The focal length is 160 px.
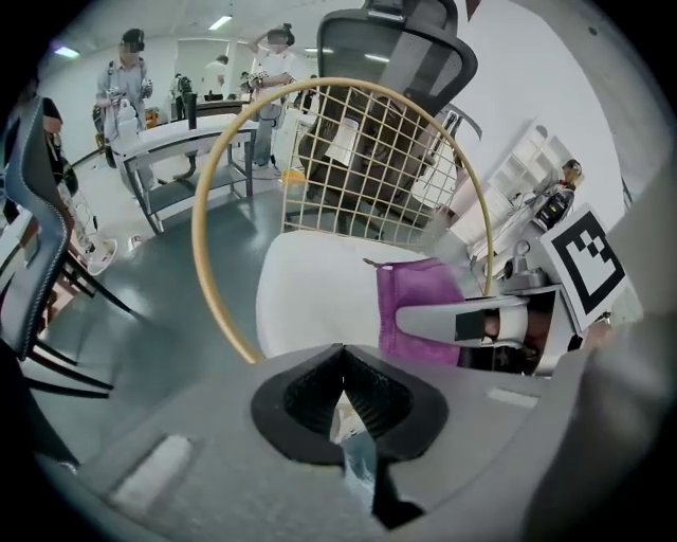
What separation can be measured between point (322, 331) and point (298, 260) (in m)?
0.107

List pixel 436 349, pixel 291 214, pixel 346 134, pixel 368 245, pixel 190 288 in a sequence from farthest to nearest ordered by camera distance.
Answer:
pixel 291 214 → pixel 190 288 → pixel 346 134 → pixel 368 245 → pixel 436 349

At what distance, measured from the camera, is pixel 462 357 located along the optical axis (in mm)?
114

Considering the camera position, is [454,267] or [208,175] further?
[454,267]

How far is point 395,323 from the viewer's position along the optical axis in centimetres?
14.1

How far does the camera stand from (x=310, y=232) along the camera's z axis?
28.1 centimetres

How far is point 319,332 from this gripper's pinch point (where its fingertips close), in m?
0.088

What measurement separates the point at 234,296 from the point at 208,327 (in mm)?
155

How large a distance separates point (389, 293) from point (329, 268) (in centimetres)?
12.8

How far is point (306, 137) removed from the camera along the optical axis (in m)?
0.549

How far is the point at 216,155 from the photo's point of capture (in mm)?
114

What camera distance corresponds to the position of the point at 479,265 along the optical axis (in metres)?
1.469

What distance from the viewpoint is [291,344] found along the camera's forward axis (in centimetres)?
15.9

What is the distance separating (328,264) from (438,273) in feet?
0.548

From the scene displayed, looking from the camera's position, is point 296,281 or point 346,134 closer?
point 296,281

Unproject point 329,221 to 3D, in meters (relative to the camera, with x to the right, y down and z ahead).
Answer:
(-0.060, -0.292, 0.973)

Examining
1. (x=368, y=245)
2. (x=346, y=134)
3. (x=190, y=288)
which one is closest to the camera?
(x=368, y=245)

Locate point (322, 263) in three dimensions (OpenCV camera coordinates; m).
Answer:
(-0.028, -0.009, 0.258)

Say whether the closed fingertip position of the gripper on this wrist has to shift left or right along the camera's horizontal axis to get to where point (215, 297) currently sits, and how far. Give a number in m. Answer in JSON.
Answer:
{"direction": "left", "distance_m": 0.116}

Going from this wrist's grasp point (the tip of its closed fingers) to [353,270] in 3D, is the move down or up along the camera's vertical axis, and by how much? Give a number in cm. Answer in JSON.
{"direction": "up", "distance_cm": 5.0}

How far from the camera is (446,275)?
0.475 ft

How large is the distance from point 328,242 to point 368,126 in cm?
46.5

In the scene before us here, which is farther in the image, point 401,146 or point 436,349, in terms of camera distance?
point 401,146

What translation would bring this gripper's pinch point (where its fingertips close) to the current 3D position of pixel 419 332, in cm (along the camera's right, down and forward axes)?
(5.7, -0.1, 0.7)

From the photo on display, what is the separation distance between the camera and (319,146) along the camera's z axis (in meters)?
0.523

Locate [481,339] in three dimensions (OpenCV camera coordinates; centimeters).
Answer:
(9.4, 4.7, 7.9)

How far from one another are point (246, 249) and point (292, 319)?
2.253 feet
